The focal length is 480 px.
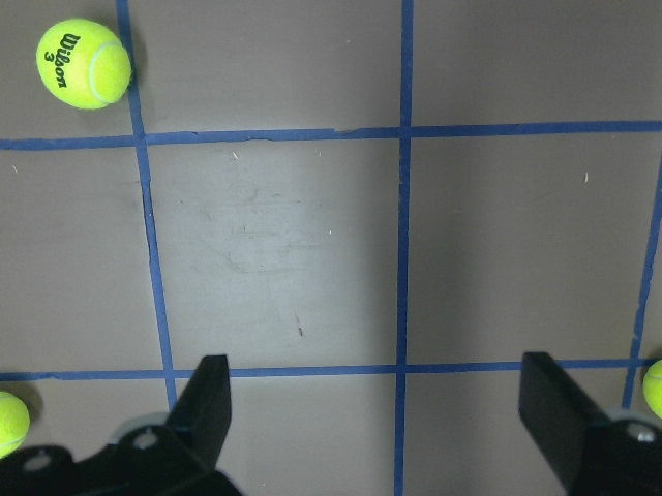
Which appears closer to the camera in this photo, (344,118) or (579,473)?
(579,473)

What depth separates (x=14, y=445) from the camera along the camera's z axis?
46.5 cm

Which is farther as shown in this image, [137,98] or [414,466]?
[414,466]

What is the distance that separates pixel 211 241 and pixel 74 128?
0.15 m

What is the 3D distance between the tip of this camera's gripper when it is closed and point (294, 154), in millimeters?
306

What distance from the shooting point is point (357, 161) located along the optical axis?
43.7 centimetres

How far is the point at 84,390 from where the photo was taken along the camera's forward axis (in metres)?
0.50

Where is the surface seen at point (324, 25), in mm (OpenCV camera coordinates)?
(-13, -186, 407)

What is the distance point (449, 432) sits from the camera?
515 millimetres

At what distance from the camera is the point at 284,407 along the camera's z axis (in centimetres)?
50.5

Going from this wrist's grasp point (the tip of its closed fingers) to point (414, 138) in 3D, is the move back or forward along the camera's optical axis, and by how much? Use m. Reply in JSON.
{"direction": "forward", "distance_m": 0.273}

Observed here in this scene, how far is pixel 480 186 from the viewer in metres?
0.44

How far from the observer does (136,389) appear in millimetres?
498

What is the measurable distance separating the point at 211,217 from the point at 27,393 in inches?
10.86

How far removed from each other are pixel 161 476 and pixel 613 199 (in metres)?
0.47

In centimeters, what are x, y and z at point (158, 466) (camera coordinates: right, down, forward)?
(-3.4, 4.1, 9.0)

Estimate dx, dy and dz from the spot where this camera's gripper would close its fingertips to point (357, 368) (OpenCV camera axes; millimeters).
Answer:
(7, 86, 335)

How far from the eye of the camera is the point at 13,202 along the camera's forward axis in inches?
17.50

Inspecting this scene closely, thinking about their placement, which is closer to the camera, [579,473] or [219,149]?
[579,473]

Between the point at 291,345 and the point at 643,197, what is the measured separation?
36.4 cm

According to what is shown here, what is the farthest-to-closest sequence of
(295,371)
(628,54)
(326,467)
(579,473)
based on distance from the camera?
(326,467), (295,371), (628,54), (579,473)

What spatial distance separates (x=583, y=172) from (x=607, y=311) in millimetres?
144

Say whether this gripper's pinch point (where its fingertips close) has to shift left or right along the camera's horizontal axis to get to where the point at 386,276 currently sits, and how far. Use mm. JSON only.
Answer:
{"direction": "right", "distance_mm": 34}

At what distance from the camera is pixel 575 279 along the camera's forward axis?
1.541ft

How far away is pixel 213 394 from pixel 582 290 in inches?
17.32

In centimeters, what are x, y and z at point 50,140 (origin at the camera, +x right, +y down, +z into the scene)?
(-25.8, -9.5, 43.0)

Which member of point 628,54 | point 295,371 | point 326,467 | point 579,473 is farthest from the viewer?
point 326,467
